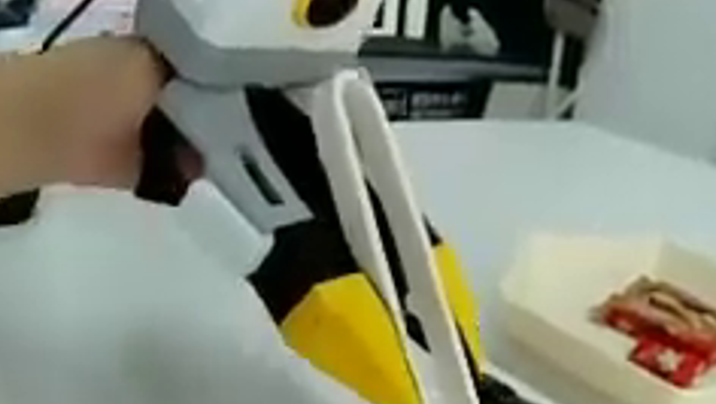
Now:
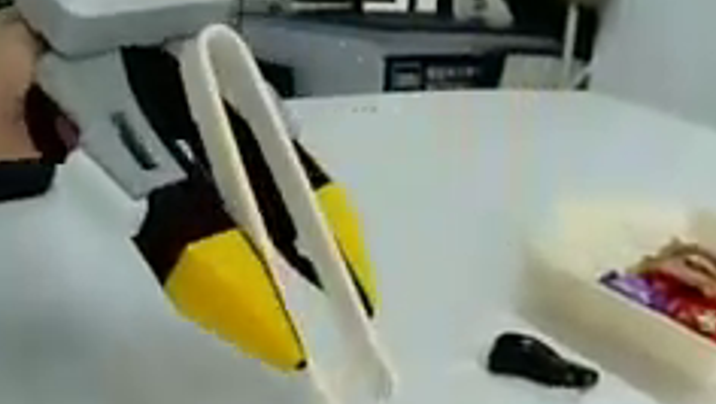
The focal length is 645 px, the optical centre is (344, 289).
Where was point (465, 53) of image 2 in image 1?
[452, 80]
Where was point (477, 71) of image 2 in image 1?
[462, 98]
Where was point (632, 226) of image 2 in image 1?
[603, 262]
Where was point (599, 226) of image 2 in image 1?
[570, 262]
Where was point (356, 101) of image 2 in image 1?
hidden
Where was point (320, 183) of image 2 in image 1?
moved
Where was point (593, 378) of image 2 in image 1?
out of view
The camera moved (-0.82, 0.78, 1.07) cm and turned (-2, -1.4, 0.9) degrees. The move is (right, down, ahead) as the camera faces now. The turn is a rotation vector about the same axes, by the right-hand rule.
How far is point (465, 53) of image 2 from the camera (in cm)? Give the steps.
In image 1: (452, 80)
Lens distortion: too large to triangulate
Depth ≈ 233.9 cm
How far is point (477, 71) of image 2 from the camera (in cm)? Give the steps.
In image 1: (462, 98)
Lens distortion: too large to triangulate
Depth ≈ 240.2 cm
